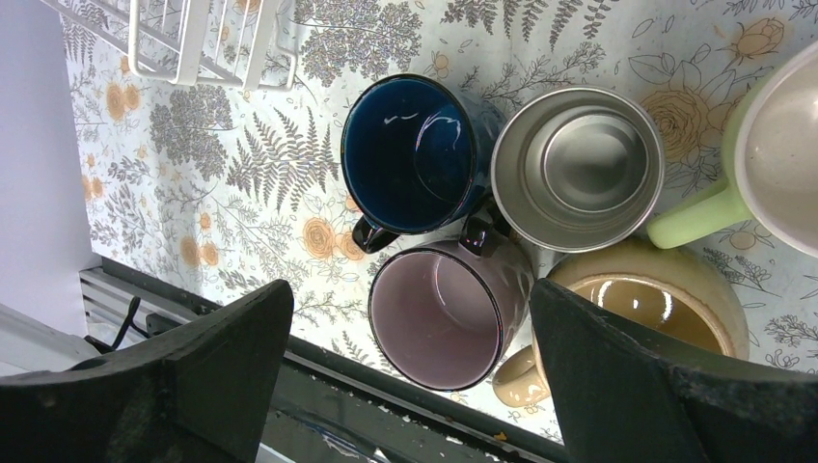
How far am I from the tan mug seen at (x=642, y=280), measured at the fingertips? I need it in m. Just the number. 0.106
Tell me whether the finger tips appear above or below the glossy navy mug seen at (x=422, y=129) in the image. below
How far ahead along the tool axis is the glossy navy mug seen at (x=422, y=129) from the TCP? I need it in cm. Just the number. 17.6
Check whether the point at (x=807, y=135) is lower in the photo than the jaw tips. no
